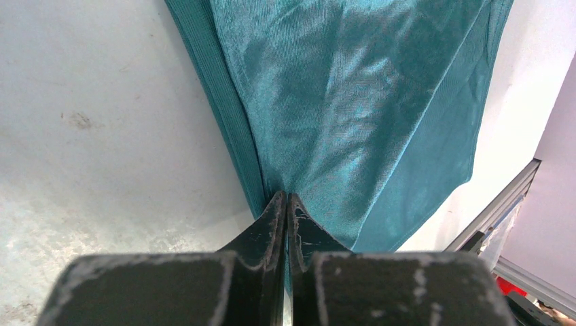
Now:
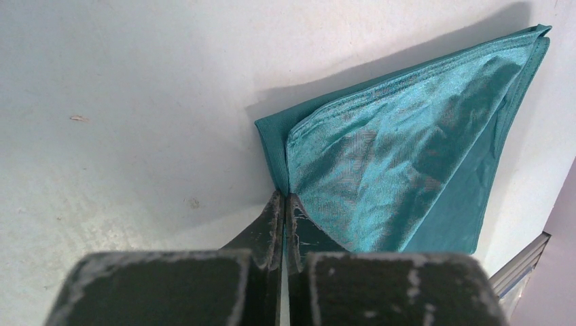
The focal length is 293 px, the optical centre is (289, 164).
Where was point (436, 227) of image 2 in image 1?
[425, 154]
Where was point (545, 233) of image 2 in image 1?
[535, 159]
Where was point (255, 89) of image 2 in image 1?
out of view
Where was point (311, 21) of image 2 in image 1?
out of view
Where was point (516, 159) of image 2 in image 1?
[509, 71]
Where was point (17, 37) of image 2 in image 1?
out of view
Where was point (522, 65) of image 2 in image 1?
out of view
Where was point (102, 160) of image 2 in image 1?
out of view
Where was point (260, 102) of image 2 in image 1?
out of view
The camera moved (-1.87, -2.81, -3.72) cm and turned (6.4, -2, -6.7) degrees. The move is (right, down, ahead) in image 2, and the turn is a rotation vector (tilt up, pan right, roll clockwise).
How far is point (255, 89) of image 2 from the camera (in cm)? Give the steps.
Same point in image 1: out of view, so can't triangulate
Estimated depth ≈ 12.4 cm
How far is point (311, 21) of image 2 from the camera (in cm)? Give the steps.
Same point in image 1: out of view, so can't triangulate
Estimated depth ≈ 12.6 cm
